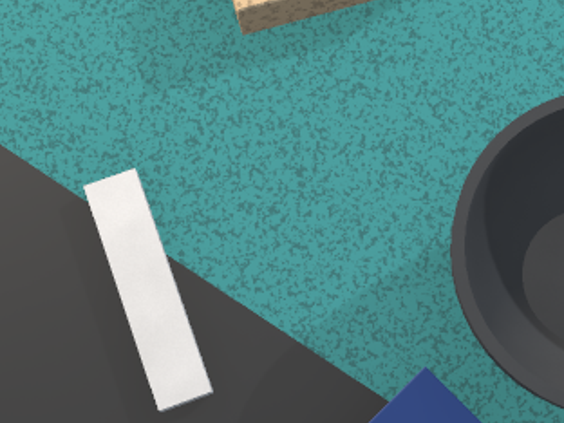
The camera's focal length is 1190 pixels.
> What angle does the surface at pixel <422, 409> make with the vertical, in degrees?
90
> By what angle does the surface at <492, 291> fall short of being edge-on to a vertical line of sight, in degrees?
39
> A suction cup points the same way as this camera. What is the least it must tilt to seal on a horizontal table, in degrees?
15
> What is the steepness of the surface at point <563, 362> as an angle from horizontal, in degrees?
46
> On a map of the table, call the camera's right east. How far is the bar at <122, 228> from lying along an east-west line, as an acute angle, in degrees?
71
